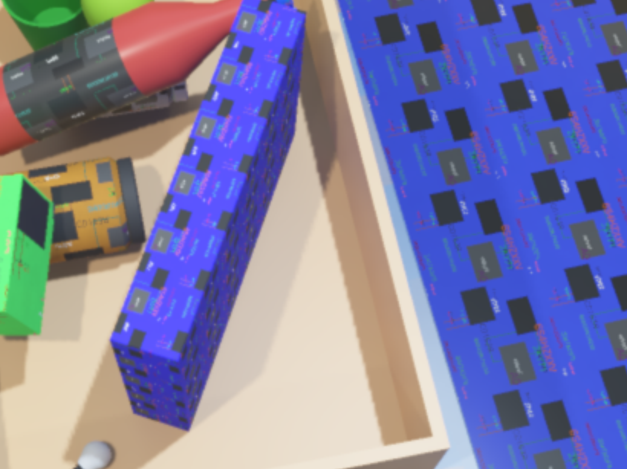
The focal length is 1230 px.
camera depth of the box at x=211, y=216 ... 37 inches
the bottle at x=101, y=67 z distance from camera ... 42 inches
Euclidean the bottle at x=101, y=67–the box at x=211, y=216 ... 8 inches
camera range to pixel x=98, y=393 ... 43 inches
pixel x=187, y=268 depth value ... 36 inches
